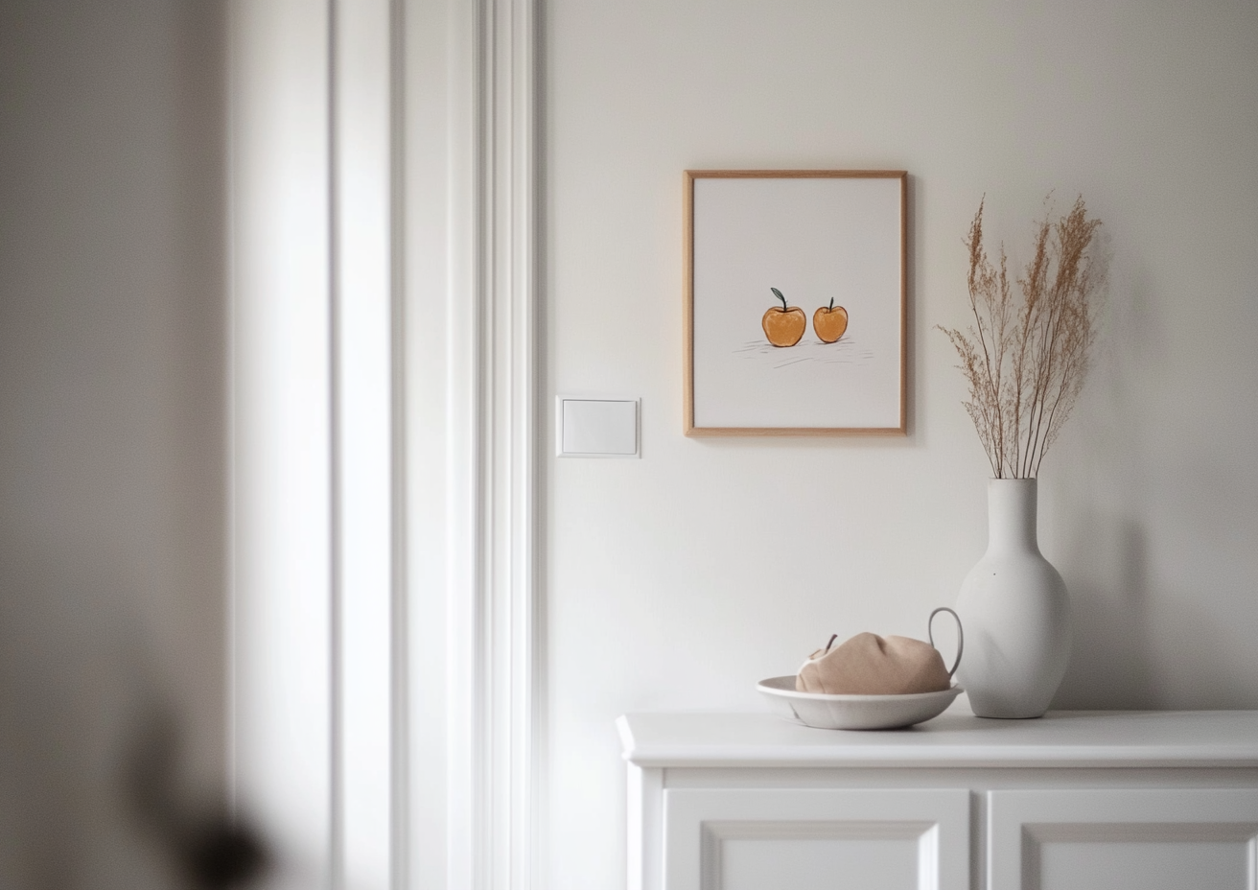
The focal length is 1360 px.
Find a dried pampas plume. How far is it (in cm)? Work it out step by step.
Pixel: (1031, 340)
Edges: (1000, 476), (1076, 199)
Span in the image = sqrt((1076 - 1000)**2 + (476 - 199)**2) = 287 px
Actual span ~ 40.0 cm
Depth = focal length * actual span / span in the image = 1360 * 40.0 / 287 = 189.5 cm
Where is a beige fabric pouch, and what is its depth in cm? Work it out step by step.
Pixel: (874, 667)
Edges: (799, 669), (943, 665)
Span in the image = sqrt((943 - 799)**2 + (669 - 665)**2) = 144 px
Actual span ~ 17.6 cm
Depth = focal length * actual span / span in the image = 1360 * 17.6 / 144 = 166.2 cm
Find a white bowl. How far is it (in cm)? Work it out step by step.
Pixel: (854, 707)
Edges: (757, 689), (944, 709)
Span in the image = sqrt((944 - 757)**2 + (709 - 689)**2) = 188 px
Actual span ~ 23.2 cm
Depth = focal length * actual span / span in the image = 1360 * 23.2 / 188 = 167.8 cm
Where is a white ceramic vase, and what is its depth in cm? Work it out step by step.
Pixel: (1014, 612)
Edges: (1014, 481), (1014, 715)
Span in the image = 715 - 481 = 234 px
Actual span ~ 30.5 cm
Depth = focal length * actual span / span in the image = 1360 * 30.5 / 234 = 177.3 cm
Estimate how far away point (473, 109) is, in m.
1.866
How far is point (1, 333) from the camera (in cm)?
163.8
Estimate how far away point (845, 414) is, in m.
1.894
